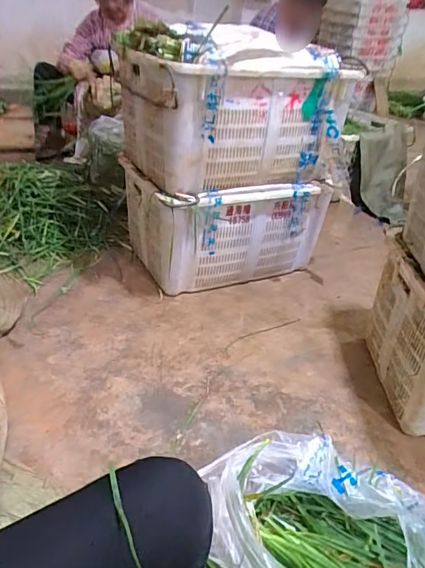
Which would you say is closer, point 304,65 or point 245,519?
point 245,519

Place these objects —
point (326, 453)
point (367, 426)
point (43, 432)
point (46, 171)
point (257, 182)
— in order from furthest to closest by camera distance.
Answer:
point (46, 171) > point (257, 182) > point (367, 426) > point (43, 432) > point (326, 453)

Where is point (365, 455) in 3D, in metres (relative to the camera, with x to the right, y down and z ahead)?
(0.357, 0.399, 1.046)

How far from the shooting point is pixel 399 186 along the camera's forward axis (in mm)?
2280

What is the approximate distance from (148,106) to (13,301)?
27.35 inches

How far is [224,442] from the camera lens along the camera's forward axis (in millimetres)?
1046

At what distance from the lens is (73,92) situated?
2177mm

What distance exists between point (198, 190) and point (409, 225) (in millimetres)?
585

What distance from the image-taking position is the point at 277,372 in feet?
4.158

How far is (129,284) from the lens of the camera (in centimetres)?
156.3

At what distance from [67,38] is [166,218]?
153.5cm

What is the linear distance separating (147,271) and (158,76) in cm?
68.7

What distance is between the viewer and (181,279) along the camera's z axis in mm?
1490

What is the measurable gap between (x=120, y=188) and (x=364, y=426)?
1.318m

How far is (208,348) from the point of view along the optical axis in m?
1.327

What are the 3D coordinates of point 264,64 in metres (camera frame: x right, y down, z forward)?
(0.135, -0.571, 1.170)

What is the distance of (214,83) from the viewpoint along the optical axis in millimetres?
1081

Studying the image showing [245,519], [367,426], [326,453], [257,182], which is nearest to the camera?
[245,519]

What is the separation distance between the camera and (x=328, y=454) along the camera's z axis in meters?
0.866

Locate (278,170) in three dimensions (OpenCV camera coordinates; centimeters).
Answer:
(20.0, -34.5, 136.3)

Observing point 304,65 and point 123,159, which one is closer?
point 304,65

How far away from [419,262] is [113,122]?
1.310m
